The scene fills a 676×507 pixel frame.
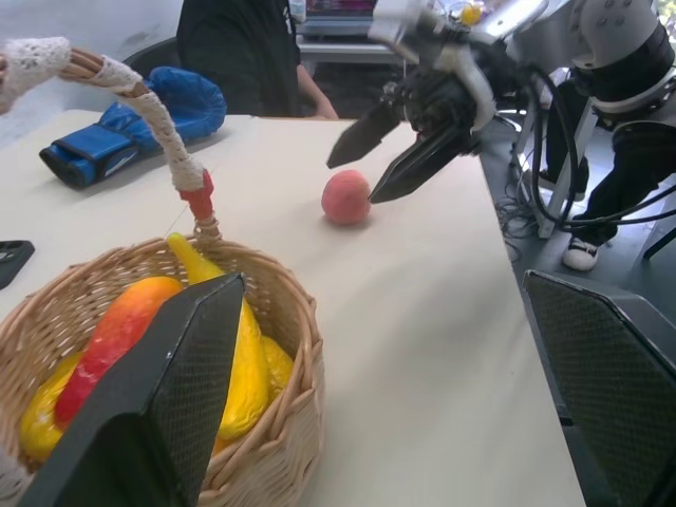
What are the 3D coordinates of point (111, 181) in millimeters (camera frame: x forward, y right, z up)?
(625, -334, 112)

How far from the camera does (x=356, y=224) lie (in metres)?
0.515

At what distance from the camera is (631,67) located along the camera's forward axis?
0.293 m

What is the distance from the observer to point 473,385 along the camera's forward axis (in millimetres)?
334

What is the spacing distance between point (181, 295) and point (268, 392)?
18.0 centimetres

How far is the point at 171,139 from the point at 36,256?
0.371 metres

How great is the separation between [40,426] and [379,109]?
1.022 ft

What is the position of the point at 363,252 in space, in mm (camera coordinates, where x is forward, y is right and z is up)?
(472, 33, 3)

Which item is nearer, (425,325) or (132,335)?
(132,335)

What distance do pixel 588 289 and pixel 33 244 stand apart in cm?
61.0

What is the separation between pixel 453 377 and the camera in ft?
1.117

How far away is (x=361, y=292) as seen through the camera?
421mm

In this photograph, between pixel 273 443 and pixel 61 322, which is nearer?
pixel 273 443

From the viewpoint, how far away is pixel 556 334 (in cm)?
8.9

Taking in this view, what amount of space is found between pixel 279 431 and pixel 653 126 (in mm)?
348

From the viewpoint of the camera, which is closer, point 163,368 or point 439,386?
point 163,368

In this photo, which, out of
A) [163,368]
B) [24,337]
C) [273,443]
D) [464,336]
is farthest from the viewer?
[464,336]

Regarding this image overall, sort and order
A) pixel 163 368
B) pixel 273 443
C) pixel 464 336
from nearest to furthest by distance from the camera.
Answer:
pixel 163 368 < pixel 273 443 < pixel 464 336

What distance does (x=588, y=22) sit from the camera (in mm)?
272

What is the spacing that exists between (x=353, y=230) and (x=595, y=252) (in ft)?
3.538

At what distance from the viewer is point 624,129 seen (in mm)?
330

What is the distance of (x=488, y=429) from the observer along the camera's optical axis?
30.5cm

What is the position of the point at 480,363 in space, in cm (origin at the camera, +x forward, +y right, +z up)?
(35.0, 12.3, -9.1)
